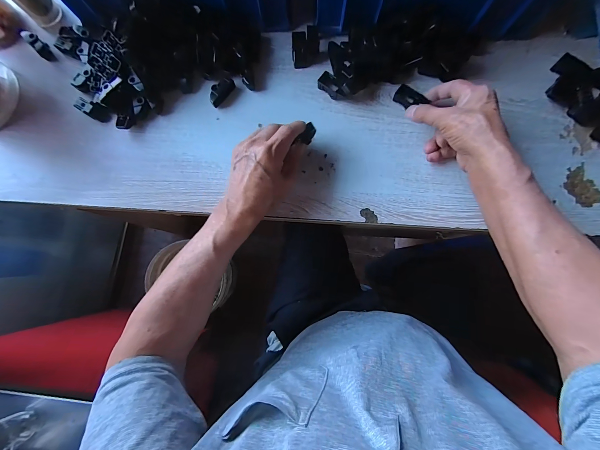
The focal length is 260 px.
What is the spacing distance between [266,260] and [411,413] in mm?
857

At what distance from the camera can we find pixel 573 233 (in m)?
0.254

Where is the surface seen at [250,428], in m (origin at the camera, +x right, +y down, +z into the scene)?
(-0.048, 0.198, 0.258)

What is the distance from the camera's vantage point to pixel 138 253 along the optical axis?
1.124 m

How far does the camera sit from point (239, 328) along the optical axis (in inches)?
39.60

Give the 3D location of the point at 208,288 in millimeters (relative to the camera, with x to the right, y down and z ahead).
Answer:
(-118, 82, 341)

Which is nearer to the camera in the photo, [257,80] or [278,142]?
[278,142]

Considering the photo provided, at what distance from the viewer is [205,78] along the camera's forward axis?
0.405 meters

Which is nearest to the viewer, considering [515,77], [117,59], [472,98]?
[472,98]

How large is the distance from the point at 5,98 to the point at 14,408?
1.509 feet

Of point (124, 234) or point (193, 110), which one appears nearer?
point (193, 110)

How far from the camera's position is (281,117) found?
0.411 m

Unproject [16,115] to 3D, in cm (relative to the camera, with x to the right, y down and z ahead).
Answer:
(-43.6, -16.9, 40.7)

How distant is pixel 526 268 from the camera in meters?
0.274

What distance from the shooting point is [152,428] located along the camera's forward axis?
0.239 m

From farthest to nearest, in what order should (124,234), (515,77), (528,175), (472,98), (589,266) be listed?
(124,234) → (515,77) → (472,98) → (528,175) → (589,266)

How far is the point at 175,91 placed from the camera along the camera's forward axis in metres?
0.401

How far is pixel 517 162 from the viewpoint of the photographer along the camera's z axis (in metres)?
0.278

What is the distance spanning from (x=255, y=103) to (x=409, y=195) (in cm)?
27.1

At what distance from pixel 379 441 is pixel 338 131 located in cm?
36.4

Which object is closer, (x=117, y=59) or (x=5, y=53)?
(x=117, y=59)

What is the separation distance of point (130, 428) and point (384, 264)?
2.560 ft

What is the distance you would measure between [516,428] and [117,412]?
0.377 metres
